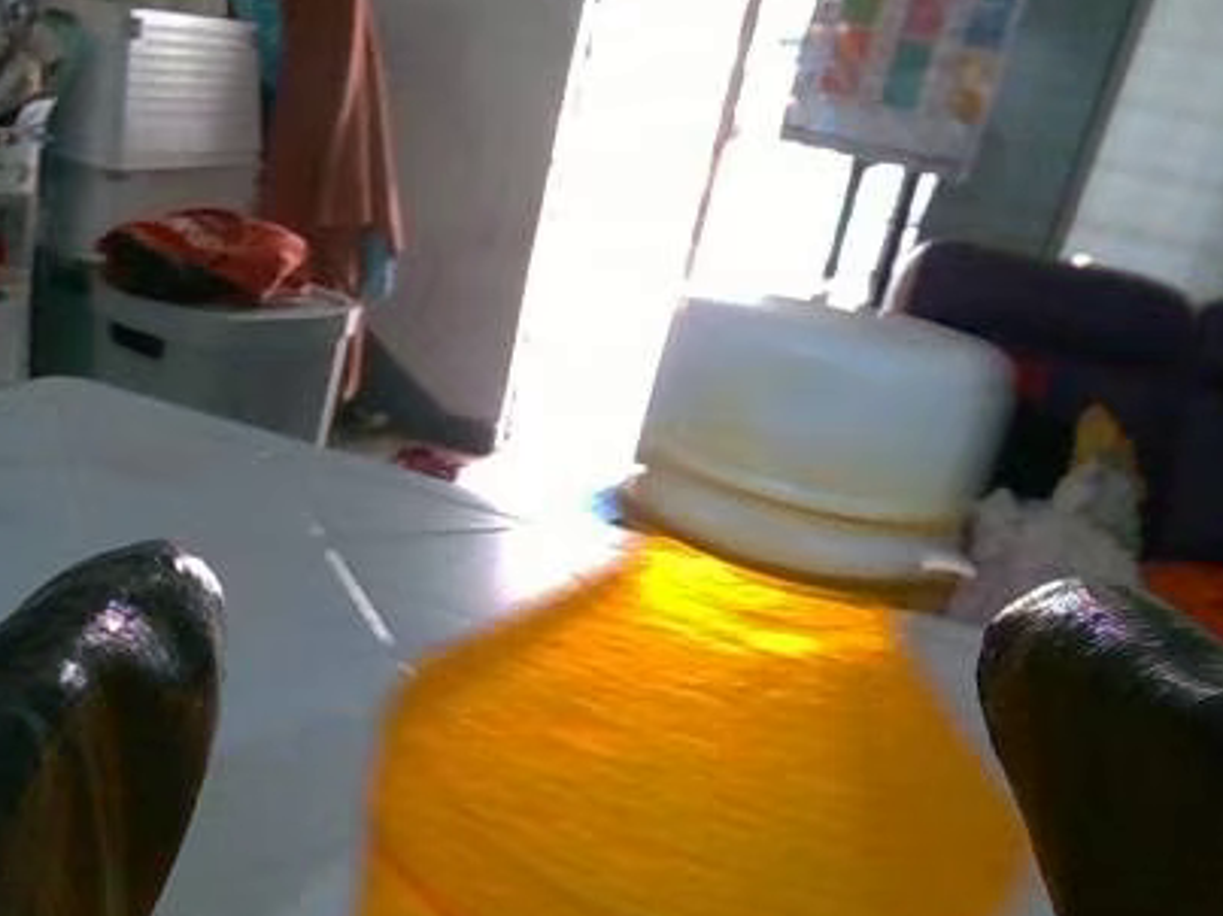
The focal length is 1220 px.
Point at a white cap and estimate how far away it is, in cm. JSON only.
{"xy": [820, 441], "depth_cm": 9.0}
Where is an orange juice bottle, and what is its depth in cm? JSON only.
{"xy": [693, 850], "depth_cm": 9.5}
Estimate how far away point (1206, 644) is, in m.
0.079
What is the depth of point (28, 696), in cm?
7.0
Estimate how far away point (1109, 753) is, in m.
0.080
